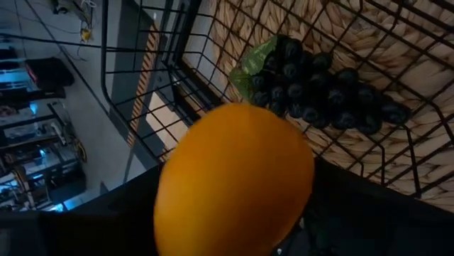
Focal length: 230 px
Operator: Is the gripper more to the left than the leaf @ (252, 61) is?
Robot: yes
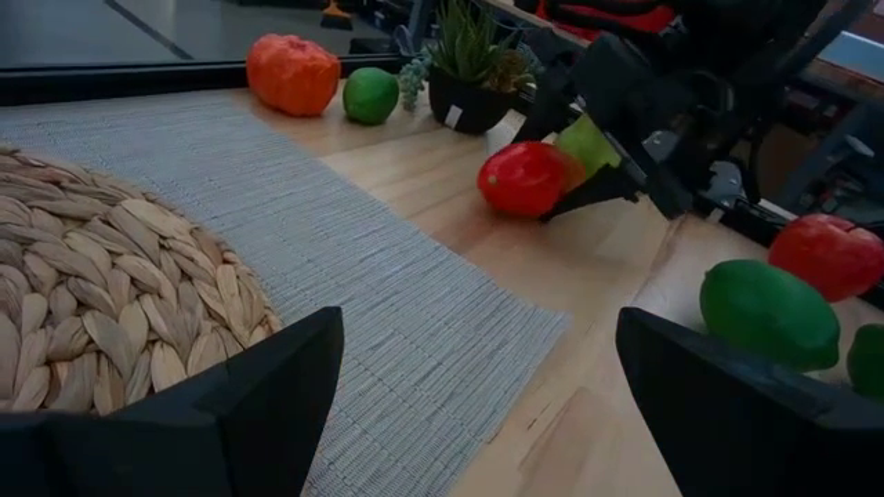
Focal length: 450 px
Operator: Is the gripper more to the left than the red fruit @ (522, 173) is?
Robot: yes
